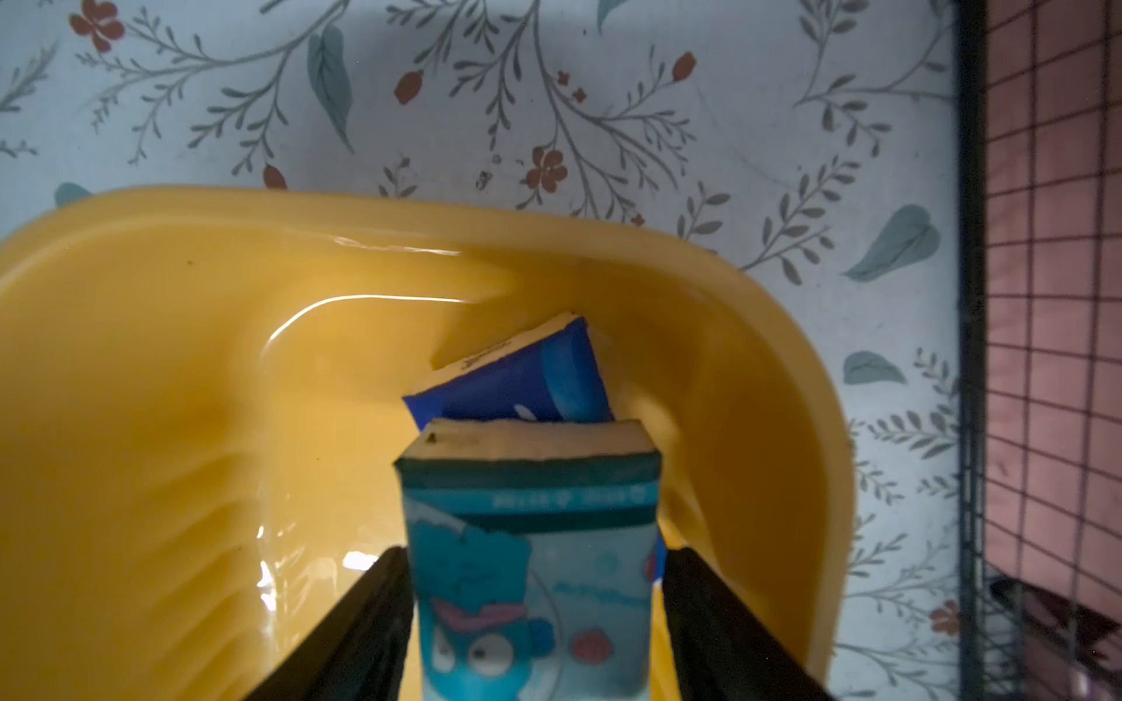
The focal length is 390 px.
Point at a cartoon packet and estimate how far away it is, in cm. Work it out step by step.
Position in the image: (532, 502)
Edges: (409, 559), (655, 559)
Apparent size = 655 - 409 = 246 px
Actual size ≈ 4.6 cm
Distance = focal length · actual size / apparent size = 390 · 4.6 / 246 = 7.3 cm
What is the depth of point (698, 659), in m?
0.081
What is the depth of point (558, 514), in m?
0.071
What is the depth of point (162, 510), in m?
0.102
